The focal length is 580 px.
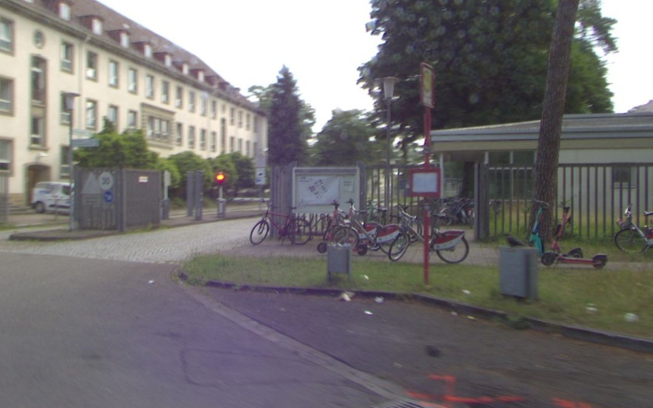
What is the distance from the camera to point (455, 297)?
853 cm

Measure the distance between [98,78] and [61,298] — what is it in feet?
123

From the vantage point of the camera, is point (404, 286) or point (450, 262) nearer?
point (404, 286)

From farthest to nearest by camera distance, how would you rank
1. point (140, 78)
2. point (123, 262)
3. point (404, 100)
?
point (140, 78)
point (404, 100)
point (123, 262)

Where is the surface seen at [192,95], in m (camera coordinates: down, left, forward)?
(-10.80, 13.83, 58.85)

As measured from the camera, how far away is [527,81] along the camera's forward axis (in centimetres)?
3338

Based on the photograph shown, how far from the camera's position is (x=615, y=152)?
79.3ft

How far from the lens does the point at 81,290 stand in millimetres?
8817

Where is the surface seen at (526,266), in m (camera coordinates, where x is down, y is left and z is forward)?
(0.76, -2.53, 7.90)

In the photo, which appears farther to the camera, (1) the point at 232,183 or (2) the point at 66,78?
(1) the point at 232,183

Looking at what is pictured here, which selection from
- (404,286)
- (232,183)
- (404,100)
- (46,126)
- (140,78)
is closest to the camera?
(404,286)

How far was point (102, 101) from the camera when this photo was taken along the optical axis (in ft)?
139

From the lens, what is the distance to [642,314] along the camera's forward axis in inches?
295

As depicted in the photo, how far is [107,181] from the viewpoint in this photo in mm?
19659

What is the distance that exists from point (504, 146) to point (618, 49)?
4188cm

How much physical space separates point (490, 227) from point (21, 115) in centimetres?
2905

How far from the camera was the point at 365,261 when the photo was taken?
40.5 ft

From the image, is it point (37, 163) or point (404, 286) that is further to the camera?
point (37, 163)

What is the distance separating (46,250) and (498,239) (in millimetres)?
11934

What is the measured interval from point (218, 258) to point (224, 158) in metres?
42.2

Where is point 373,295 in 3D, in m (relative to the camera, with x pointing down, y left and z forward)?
(1.32, -0.68, 8.95)

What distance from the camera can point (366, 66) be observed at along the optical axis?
3795 centimetres

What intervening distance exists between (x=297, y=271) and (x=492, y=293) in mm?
3559
